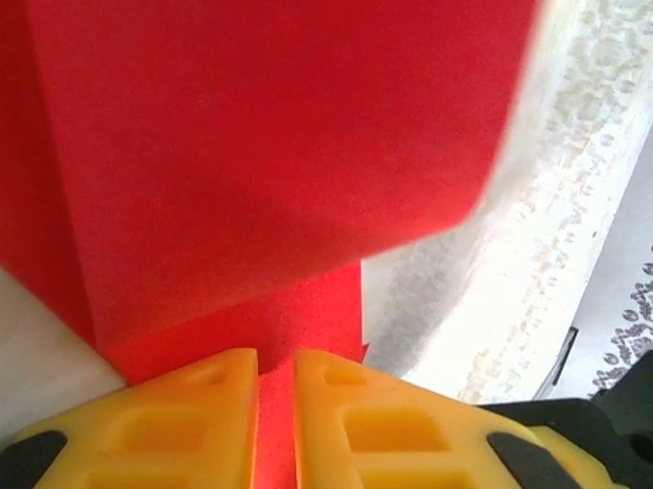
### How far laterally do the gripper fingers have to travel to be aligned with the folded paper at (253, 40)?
Estimate: 3 millimeters to the left.

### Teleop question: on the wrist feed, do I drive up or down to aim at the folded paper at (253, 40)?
Go up to aim at the folded paper at (253, 40).

